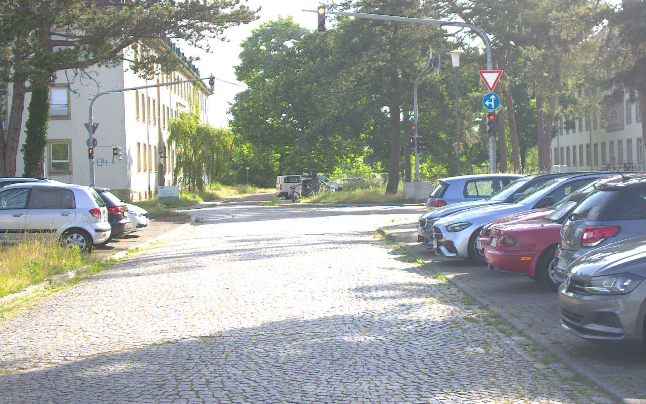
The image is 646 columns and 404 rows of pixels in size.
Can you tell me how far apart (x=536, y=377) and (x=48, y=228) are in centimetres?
1623

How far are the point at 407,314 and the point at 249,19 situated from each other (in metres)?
32.3

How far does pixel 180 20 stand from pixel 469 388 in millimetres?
35609

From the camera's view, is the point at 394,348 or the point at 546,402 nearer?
the point at 546,402

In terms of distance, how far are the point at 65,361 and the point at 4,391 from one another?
1496mm

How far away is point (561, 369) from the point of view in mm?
9267

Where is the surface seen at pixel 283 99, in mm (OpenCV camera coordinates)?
(-2538, -6720, 79055)

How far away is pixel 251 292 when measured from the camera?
1497 centimetres

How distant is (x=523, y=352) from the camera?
10.4 metres

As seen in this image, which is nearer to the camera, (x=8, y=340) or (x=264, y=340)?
(x=264, y=340)

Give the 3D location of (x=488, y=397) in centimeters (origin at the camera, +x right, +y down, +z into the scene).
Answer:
(116, 136, 795)

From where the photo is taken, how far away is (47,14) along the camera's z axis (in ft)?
134

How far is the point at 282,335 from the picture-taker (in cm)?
1115

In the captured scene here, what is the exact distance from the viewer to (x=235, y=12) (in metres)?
44.3

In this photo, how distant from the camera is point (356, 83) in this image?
68.5m

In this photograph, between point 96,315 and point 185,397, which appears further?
point 96,315

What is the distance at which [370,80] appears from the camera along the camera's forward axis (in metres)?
67.0

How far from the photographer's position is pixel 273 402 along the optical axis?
25.3 feet

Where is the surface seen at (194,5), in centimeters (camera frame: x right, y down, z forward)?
(-460, -695, 4209)

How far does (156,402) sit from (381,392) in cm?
159

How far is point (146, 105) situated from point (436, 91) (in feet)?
72.7

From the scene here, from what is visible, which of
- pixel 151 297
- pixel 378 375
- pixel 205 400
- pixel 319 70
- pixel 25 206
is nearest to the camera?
pixel 205 400

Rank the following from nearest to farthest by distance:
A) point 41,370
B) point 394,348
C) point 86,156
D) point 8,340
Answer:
point 41,370 → point 394,348 → point 8,340 → point 86,156
